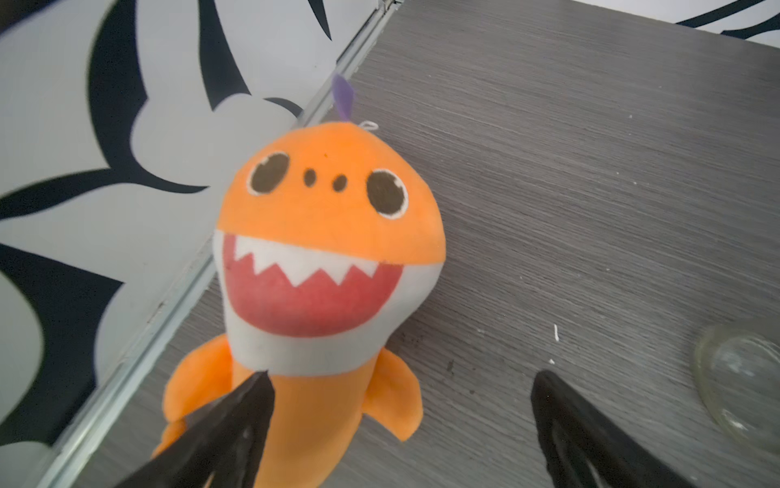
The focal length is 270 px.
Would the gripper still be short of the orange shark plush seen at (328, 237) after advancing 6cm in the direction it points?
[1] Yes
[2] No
[2]
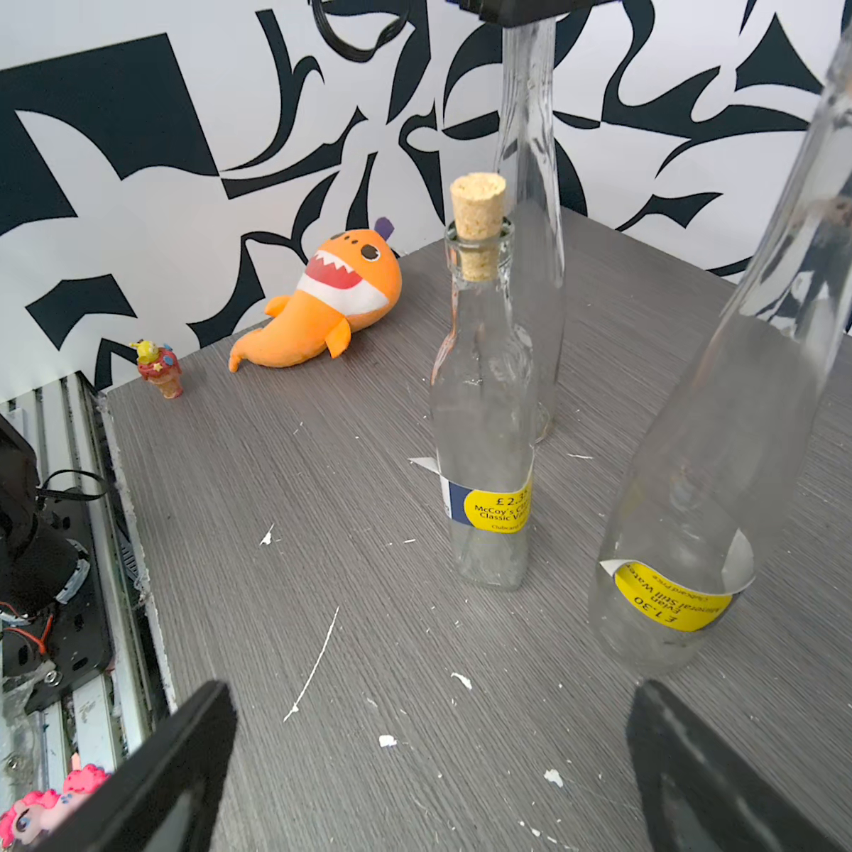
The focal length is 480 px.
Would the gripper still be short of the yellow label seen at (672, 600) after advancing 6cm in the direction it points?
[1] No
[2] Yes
[2]
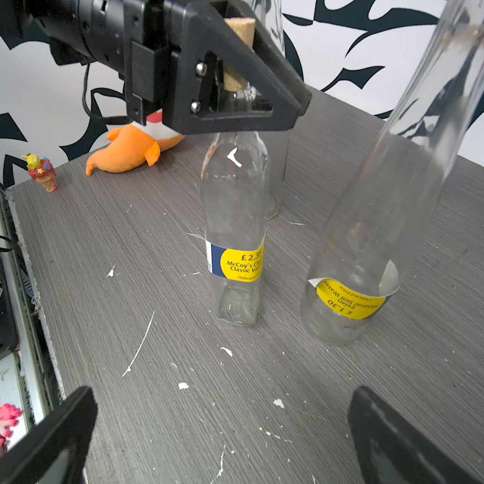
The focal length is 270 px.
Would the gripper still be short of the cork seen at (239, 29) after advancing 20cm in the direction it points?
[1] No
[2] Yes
[1]
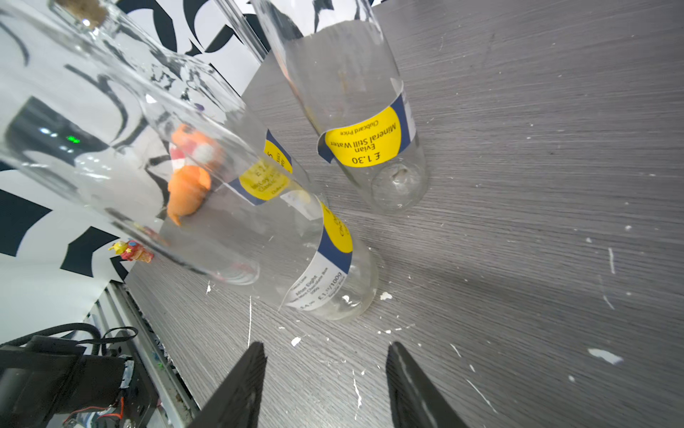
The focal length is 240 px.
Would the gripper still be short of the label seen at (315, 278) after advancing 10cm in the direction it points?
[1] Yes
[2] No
[2]
